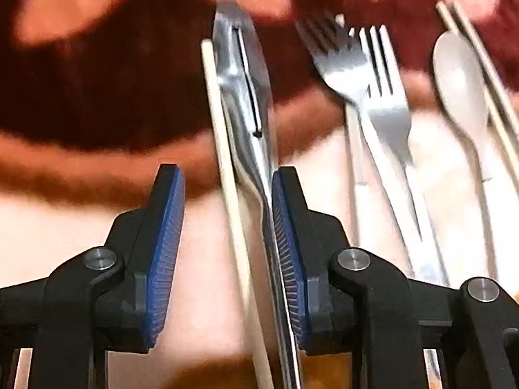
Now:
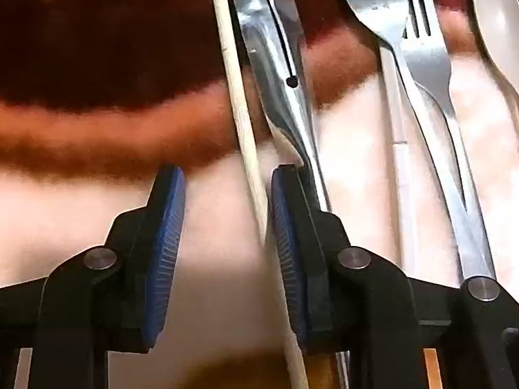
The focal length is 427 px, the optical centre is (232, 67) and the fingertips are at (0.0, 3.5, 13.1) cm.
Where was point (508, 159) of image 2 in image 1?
[464, 199]
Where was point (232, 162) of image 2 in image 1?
[215, 198]
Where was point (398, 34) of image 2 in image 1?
[362, 93]
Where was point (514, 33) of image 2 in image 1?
[472, 89]
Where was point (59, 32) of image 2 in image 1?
[75, 85]
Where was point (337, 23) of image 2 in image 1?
[309, 84]
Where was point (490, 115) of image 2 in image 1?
[447, 161]
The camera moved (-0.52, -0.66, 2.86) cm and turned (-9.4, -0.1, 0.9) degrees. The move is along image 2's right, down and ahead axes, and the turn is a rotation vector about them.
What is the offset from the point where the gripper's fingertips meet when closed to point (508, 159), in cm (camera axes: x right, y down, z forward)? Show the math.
In image 1: (464, 199)
Lens distortion: too large to triangulate
Depth by eye ≈ 13.8 cm
Right of the camera ≈ 10.8 cm
Down from the camera ≈ 3.6 cm
Offset = (right, down, depth) - fingertips = (10.8, 3.6, 13.8) - (0.0, 3.5, 13.1) = (10.8, 0.1, 0.7) cm
Between the fingers? no
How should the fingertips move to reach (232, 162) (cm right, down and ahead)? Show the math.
In image 1: (215, 198)
Lens distortion: too large to triangulate
Depth by eye ≈ 12.8 cm
Right of the camera = (x - centre x) × depth / focal length = (232 - 232) × 12.8 / 427 = 0.0 cm
Down from the camera = (y - centre y) × depth / focal length = (162 - 67) × 12.8 / 427 = 2.8 cm
Offset = (right, down, depth) - fingertips = (0.0, 2.8, 12.8) - (0.0, 3.5, 13.1) = (0.0, -0.7, -0.3) cm
Between the fingers? yes
